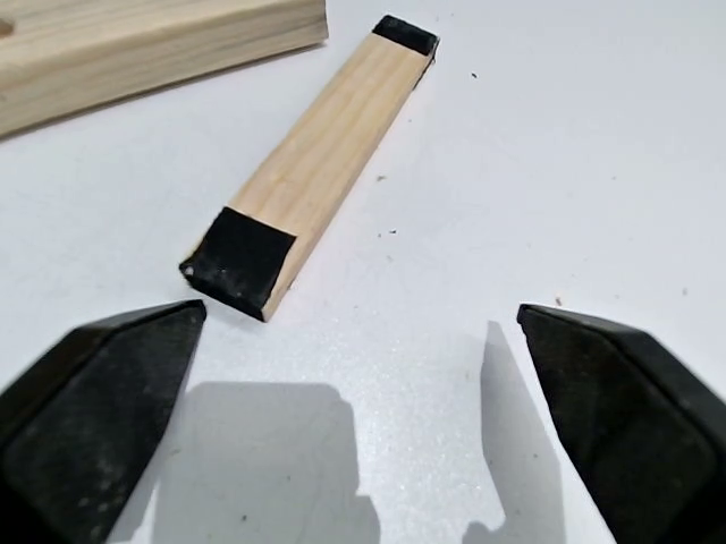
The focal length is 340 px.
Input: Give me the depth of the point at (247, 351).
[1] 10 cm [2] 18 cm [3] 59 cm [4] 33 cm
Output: 1
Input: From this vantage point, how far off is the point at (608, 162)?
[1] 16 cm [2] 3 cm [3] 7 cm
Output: 1
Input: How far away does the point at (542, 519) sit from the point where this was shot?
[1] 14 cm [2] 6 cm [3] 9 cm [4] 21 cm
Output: 3
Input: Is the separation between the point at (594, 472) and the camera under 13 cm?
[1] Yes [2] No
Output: 1
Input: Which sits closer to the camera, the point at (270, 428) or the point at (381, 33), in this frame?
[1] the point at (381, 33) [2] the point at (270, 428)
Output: 2
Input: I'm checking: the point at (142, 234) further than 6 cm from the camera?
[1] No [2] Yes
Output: 2
